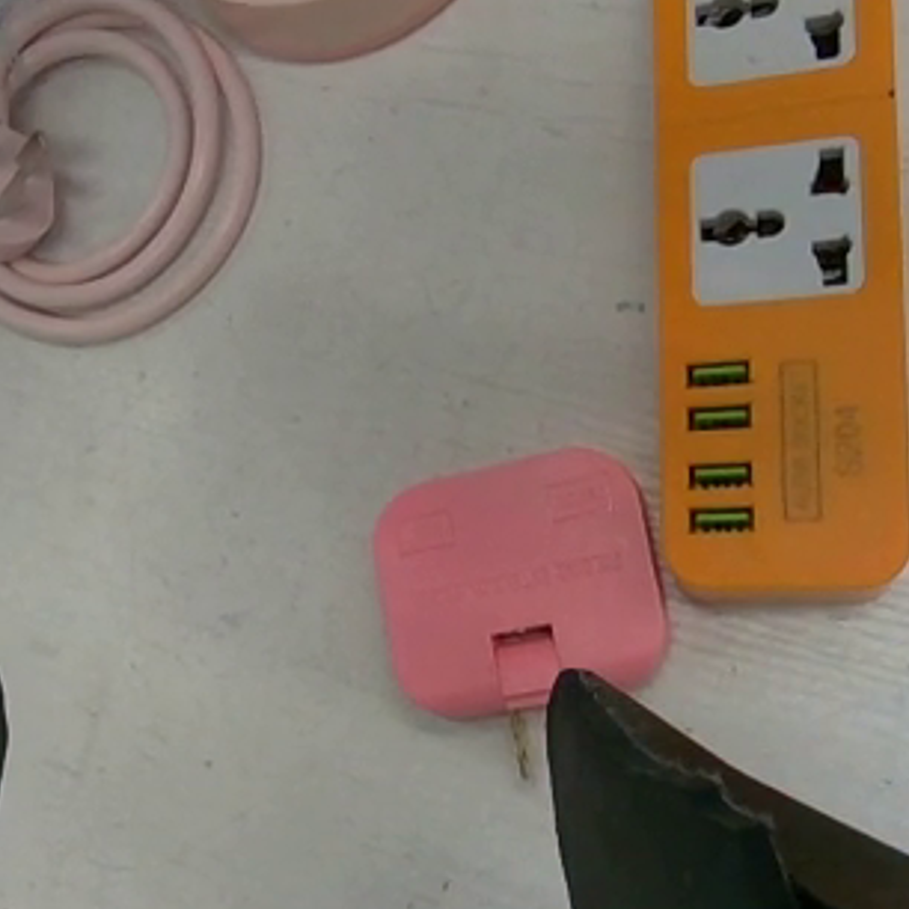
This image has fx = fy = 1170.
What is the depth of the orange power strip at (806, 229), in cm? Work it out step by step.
True span ≈ 4.8 cm
Edges: (662, 233), (902, 227)
Span in the image = sqrt((902 - 662)^2 + (233 - 227)^2) = 240 px
Depth = focal length * true span / span in the image = 1170 * 4.8 / 240 = 23.4 cm
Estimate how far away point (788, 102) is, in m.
0.246
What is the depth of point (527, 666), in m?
0.269
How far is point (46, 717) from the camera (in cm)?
33.2
